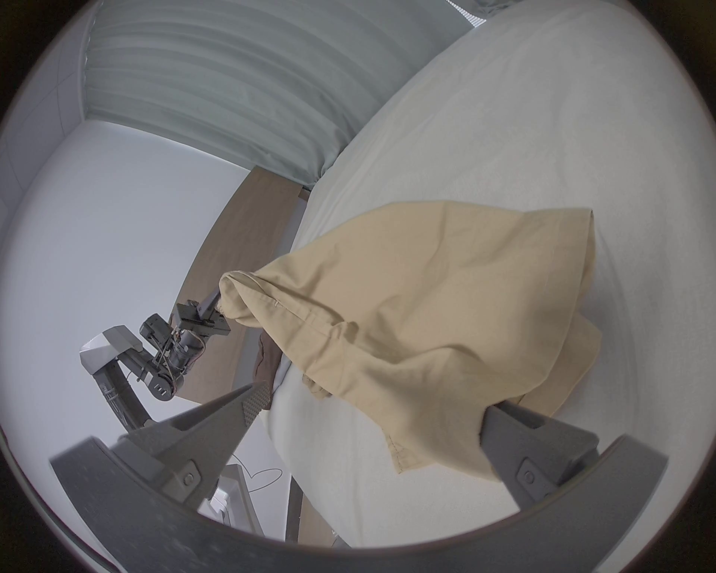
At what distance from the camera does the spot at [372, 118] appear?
Around 83.5 cm.

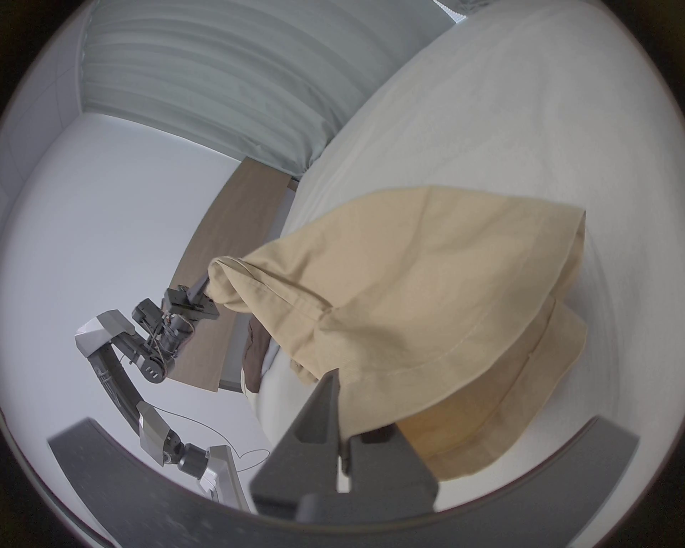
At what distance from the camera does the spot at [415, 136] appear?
Around 27.5 cm.

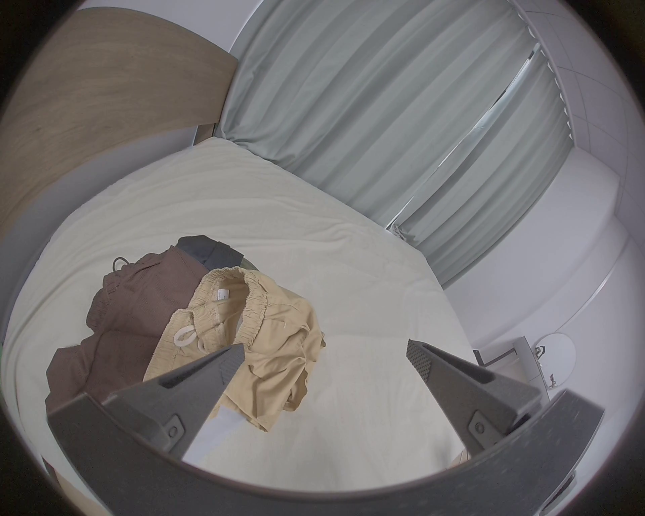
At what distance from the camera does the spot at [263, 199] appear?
Around 65.3 cm.

